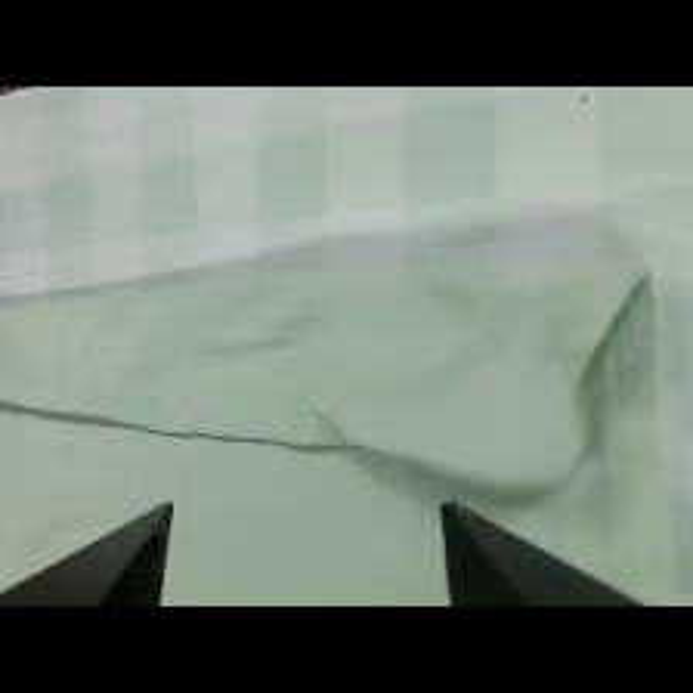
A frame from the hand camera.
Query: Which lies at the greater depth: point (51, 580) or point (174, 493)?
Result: point (174, 493)
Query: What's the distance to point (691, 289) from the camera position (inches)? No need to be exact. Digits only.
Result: 10
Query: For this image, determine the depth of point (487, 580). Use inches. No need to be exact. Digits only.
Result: 6
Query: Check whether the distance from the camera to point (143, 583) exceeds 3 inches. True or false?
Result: true
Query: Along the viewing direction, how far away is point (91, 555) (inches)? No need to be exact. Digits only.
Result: 6
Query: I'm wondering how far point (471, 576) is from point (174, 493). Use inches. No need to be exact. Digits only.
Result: 10
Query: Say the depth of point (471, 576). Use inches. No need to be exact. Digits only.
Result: 7
